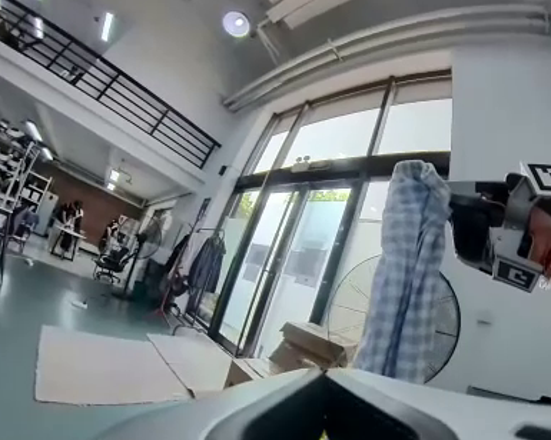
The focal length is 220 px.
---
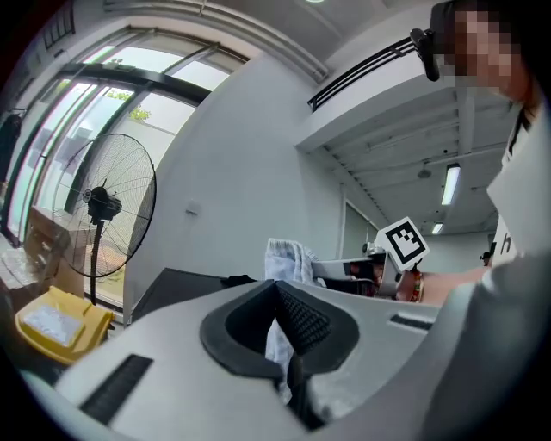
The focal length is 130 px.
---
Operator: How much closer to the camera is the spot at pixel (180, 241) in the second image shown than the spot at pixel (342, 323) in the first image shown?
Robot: 0.36 m
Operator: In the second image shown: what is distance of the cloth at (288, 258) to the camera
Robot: 0.22 m
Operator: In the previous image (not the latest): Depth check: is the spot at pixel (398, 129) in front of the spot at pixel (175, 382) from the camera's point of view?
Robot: no
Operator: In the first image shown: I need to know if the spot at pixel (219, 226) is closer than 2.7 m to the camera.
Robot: no
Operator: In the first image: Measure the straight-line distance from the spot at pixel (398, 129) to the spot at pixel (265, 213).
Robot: 2.17 m
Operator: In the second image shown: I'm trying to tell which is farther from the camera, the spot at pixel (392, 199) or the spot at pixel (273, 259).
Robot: the spot at pixel (392, 199)
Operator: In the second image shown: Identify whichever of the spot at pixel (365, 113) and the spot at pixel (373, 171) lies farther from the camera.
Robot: the spot at pixel (373, 171)
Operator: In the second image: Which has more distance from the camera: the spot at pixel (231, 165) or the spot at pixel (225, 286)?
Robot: the spot at pixel (231, 165)
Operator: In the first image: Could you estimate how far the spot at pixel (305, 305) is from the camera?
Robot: 2.09 m
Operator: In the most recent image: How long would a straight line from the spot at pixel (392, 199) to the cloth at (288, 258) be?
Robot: 3.69 m
